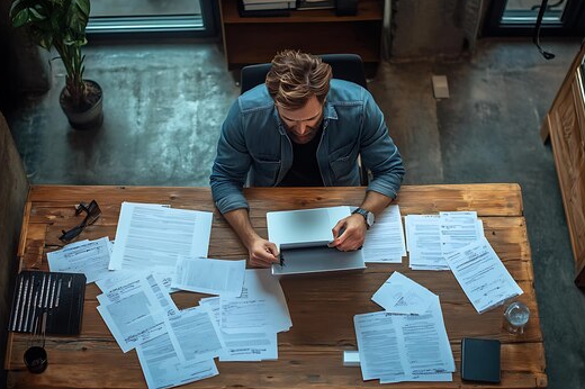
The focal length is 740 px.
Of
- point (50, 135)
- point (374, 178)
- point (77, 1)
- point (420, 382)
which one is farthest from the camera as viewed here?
point (50, 135)

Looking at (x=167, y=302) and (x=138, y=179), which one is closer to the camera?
(x=167, y=302)

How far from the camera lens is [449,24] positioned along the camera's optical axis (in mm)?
3994

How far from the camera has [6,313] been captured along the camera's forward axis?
8.78ft

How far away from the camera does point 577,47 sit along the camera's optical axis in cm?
419

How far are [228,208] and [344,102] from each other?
552 millimetres

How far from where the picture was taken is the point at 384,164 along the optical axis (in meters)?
2.68

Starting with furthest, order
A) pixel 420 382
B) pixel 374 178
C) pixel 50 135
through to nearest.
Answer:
pixel 50 135, pixel 374 178, pixel 420 382

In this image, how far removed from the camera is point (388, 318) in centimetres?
239

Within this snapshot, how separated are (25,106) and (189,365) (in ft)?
7.59

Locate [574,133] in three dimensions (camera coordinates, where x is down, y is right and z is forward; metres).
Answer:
(-0.29, 1.33, 3.45)

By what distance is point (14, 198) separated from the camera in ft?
9.42

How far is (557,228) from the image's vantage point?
3.57 m

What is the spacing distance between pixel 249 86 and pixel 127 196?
605 millimetres

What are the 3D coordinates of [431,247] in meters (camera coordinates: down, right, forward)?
(0.18, 0.48, 2.53)

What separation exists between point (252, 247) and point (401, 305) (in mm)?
527

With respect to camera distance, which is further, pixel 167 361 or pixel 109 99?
pixel 109 99

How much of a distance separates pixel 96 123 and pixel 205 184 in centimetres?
74

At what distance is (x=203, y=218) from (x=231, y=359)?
54cm

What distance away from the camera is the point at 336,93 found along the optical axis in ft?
8.51

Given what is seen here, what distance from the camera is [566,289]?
11.1 feet

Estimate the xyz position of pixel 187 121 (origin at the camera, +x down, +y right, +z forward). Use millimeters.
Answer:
(-391, -567, 3980)

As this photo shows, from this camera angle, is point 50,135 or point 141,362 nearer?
point 141,362
